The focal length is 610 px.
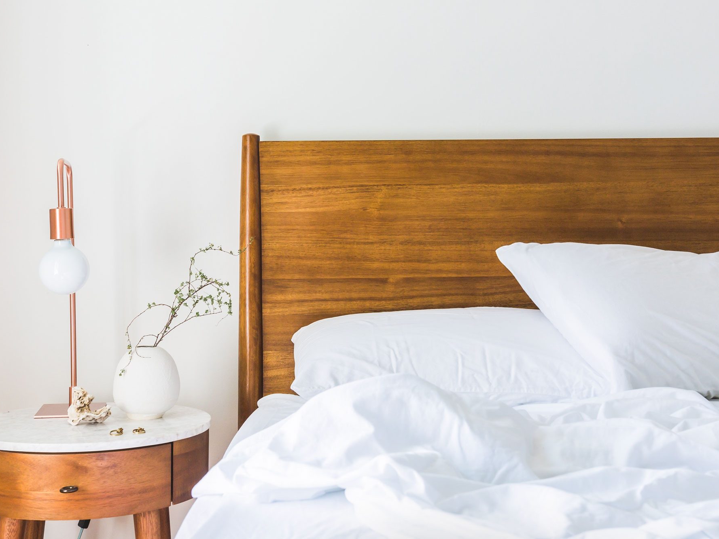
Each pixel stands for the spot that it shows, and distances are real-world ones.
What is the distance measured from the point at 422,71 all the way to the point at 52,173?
1.05 metres

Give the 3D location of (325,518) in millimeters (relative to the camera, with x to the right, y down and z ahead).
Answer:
(-36, 261, 636)

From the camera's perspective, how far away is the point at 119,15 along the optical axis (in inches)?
64.7

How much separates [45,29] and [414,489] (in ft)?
5.27

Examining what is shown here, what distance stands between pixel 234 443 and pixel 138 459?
23cm

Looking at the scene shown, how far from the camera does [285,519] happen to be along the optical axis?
0.65 m

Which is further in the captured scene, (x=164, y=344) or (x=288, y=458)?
(x=164, y=344)

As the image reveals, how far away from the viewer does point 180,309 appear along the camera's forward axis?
164cm

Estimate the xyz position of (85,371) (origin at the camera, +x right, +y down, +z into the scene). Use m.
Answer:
(-0.74, 0.27, 1.62)

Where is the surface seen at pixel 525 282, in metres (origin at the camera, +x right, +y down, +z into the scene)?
(0.38, 0.03, 1.40)

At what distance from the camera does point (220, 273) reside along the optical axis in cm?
166

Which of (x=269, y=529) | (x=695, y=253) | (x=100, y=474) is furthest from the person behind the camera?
(x=695, y=253)

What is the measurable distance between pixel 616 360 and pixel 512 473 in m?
0.58

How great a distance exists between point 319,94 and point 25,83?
787 millimetres

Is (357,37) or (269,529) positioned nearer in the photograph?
(269,529)

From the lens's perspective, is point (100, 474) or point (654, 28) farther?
point (654, 28)

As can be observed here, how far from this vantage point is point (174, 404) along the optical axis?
1482 mm

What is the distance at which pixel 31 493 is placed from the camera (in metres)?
1.11

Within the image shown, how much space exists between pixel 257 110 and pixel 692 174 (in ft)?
3.98

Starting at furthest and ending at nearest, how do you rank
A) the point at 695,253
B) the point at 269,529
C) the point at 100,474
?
the point at 695,253, the point at 100,474, the point at 269,529

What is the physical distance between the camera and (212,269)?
166 centimetres

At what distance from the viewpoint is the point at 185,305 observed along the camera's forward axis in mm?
1480

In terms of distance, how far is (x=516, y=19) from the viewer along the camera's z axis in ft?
5.74
